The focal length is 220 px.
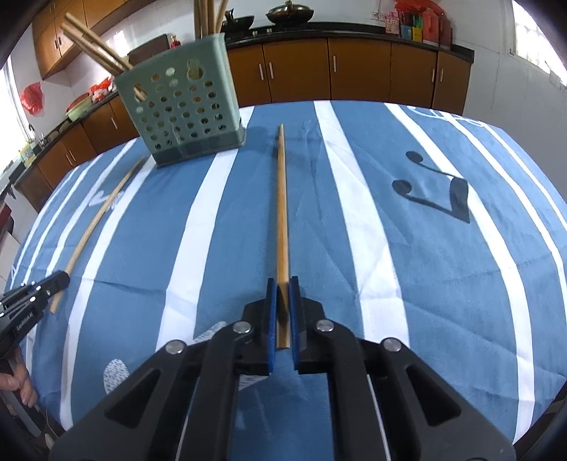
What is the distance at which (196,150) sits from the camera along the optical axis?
24.6cm

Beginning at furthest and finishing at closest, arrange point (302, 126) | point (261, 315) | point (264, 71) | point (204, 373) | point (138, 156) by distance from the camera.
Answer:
point (264, 71)
point (138, 156)
point (302, 126)
point (261, 315)
point (204, 373)

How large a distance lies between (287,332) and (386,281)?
71 millimetres

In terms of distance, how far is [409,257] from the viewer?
0.133m

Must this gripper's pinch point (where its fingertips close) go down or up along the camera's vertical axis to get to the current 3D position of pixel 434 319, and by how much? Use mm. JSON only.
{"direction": "down", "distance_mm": 19}

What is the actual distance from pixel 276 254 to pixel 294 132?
18.1cm

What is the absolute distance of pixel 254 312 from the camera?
93 mm

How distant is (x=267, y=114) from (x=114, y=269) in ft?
0.987

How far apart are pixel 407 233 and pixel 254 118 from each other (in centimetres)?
27.5

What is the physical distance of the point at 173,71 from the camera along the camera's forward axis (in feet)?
0.523

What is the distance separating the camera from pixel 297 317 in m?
0.086

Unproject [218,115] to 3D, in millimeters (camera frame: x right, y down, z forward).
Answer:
(-74, -133, 218)

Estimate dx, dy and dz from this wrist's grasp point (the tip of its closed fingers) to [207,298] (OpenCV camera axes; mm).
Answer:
(-51, 8, 5)

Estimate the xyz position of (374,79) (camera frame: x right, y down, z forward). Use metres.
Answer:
(0.587, -0.970, 1.058)

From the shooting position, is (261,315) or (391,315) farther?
(391,315)

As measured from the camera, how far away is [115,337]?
11.7cm

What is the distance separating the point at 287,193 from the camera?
0.612ft

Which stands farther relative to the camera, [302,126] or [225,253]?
[302,126]

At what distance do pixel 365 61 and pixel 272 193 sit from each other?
1374mm

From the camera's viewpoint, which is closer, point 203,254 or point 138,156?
point 203,254

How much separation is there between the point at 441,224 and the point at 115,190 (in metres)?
0.383

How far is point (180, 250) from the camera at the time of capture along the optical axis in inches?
6.39

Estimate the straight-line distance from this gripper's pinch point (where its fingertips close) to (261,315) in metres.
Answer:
0.041

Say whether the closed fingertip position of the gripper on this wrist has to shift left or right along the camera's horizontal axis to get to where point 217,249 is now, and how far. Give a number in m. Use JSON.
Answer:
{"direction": "left", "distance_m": 0.050}

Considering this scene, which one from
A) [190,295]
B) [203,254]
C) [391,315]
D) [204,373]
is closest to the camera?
[204,373]

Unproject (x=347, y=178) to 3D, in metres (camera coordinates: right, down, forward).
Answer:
(0.060, -0.049, 0.192)

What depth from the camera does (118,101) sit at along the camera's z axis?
992mm
